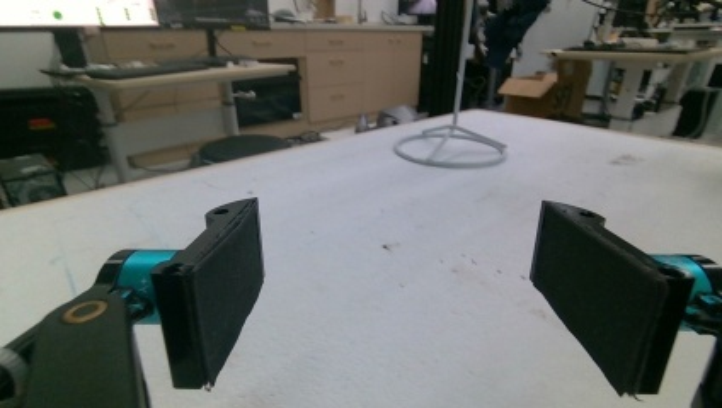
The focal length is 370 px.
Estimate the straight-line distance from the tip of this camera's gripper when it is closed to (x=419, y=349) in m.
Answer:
0.09

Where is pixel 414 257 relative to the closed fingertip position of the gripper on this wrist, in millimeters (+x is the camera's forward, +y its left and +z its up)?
(132, -26, -28)

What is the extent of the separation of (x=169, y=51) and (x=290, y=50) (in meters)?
0.86

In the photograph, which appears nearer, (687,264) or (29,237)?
(687,264)

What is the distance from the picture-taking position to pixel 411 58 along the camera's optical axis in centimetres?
360.0

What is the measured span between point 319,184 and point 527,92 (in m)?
2.14

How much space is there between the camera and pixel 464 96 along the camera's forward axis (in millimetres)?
3482

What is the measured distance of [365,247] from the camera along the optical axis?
257 millimetres

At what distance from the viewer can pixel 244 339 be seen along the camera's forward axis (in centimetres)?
18.0

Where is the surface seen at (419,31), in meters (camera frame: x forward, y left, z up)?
(3.581, -0.568, 1.682)

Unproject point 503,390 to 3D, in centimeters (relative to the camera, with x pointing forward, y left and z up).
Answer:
(15.4, -5.9, -7.8)

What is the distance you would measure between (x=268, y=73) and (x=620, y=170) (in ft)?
4.96

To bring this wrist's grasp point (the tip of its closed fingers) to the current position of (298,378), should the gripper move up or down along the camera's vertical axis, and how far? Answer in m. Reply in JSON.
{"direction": "down", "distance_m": 0.068}

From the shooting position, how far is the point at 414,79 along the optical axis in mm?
3714

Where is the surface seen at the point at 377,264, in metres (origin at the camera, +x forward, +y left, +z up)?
(0.239, -0.010, -0.039)

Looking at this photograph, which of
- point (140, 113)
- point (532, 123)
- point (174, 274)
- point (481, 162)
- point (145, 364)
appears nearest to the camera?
point (174, 274)

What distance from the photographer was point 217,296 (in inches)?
2.90

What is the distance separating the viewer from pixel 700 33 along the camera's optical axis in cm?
149.2

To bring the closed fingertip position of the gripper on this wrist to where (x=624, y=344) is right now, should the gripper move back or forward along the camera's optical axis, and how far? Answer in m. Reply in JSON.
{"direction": "back", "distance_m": 0.045}

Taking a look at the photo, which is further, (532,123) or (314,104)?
(314,104)

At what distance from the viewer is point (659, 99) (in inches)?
99.39

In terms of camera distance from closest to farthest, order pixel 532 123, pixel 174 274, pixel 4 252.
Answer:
pixel 174 274
pixel 4 252
pixel 532 123

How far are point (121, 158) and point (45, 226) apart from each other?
1537 millimetres

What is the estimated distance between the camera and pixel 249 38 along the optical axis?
2.53m

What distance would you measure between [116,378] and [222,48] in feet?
9.04

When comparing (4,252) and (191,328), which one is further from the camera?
(4,252)

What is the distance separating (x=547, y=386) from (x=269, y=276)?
15.6 centimetres
